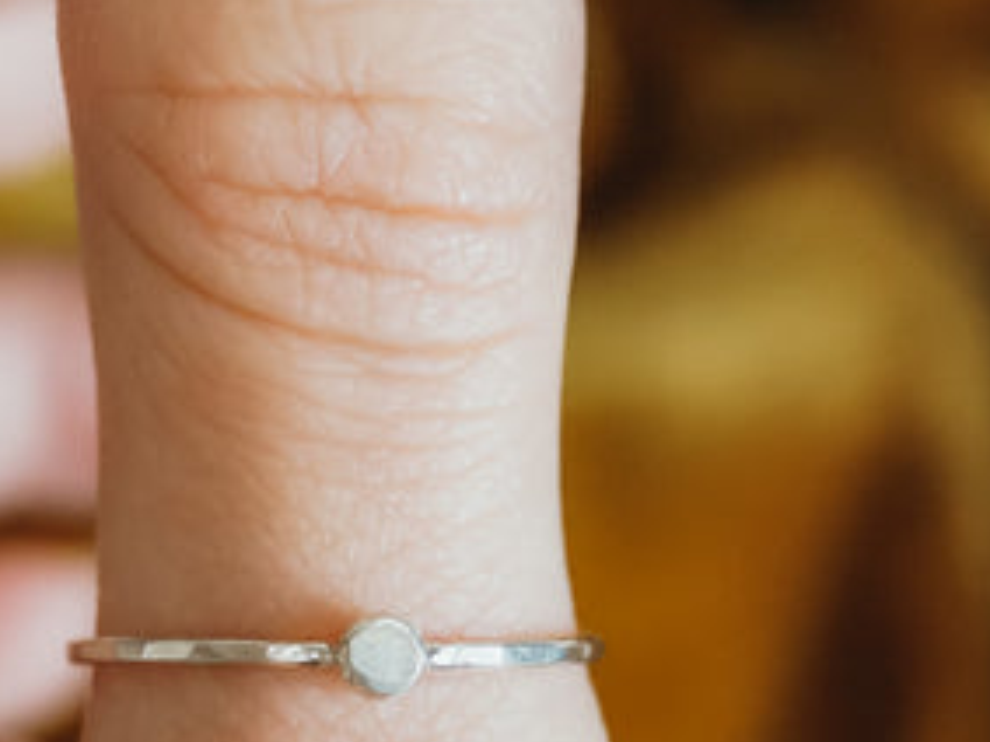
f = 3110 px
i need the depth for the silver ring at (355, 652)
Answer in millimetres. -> about 117 mm
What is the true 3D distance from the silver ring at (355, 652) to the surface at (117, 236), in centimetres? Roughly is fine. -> about 2 cm
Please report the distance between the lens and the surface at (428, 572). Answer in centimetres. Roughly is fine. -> about 12 cm
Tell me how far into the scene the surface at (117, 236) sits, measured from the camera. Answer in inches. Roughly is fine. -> about 5 in
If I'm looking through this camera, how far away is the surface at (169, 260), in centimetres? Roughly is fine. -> about 12 cm
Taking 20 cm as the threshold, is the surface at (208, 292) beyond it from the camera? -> no
